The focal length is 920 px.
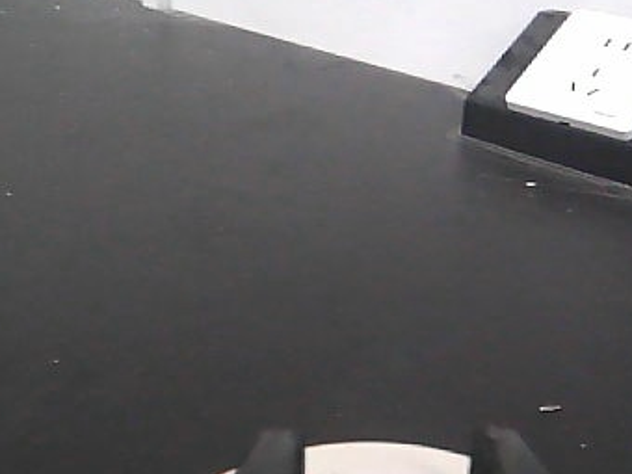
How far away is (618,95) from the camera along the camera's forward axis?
509mm

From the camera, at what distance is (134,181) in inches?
19.49

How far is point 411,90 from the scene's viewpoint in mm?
665

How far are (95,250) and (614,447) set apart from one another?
0.796ft

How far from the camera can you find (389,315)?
365 mm

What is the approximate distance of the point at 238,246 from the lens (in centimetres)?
42.3

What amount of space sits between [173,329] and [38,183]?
175mm

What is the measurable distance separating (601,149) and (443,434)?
26.4 cm

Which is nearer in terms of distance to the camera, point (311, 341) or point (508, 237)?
point (311, 341)

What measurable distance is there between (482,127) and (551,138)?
50 millimetres

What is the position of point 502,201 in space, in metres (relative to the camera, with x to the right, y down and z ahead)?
(0.098, -0.019, 0.475)

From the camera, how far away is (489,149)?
0.548 meters

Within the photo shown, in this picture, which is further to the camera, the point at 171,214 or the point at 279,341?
the point at 171,214

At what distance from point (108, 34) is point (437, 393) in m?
0.573

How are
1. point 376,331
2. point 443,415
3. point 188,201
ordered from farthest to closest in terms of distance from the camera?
1. point 188,201
2. point 376,331
3. point 443,415

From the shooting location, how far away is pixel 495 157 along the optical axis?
21.19 inches

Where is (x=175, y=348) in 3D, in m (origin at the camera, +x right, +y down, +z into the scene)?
(-0.052, 0.042, 0.341)

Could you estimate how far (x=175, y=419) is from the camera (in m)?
0.301

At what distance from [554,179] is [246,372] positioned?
0.253m

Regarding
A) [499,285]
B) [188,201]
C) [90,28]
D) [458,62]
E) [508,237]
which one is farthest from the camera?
[90,28]

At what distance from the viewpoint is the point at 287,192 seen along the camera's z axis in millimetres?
485

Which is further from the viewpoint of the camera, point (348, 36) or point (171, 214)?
point (348, 36)

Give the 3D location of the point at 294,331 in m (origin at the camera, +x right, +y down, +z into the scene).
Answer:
(-0.008, 0.037, 0.353)
